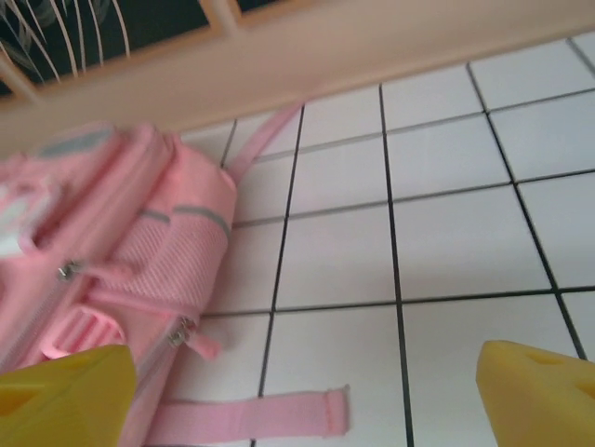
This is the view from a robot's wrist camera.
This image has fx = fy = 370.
Is the gap between the camera and the loose pink strap at (251,414) smaller than 100 millimetres? Answer: no
Point (492,175) is how far from the camera? Use a full sentence. Answer: From where the picture was taken, point (492,175) is about 309 millimetres away.
Is it the case that point (88,218) lies farther from the camera than point (320,60)? Answer: no
camera to point (294,328) distance pls
Use a full sentence. Answer: The distance between the lens and point (294,328) is 281 millimetres.
As seen in the photo, which lies farther from the camera: point (518,258) or point (302,60)? Use a full sentence. Answer: Of the pair point (518,258) and point (302,60), the one farther out is point (302,60).
What distance separates point (299,416) from the camera? Use a full sentence. Answer: Seen from the camera, point (299,416) lies at a depth of 239 millimetres.
how far point (88,218) from the loose pink strap at (251,414)
Use a full sentence. Answer: The distance separating point (88,218) and the loose pink strap at (251,414) is roughly 184 millimetres.
